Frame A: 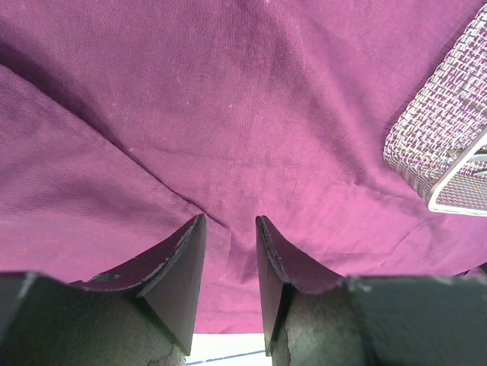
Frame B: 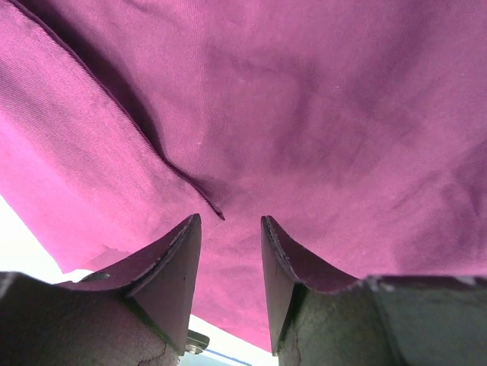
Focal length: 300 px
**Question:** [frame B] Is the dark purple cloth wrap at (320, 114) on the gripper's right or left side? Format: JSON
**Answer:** {"result": "right"}

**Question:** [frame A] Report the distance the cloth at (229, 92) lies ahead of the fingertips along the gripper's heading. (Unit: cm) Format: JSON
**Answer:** {"result_cm": 6.9}

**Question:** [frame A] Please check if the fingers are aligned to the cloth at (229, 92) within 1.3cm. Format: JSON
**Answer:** {"result": false}

